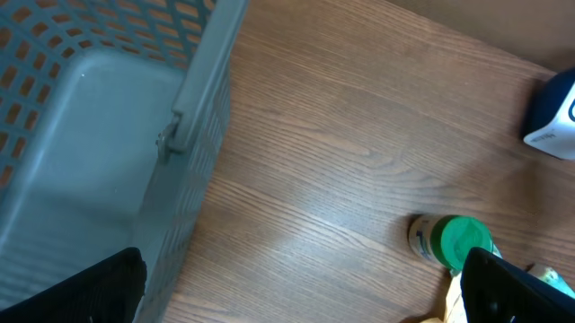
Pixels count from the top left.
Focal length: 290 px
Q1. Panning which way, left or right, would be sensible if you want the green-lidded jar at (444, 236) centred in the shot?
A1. right

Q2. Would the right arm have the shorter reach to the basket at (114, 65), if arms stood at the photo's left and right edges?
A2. no

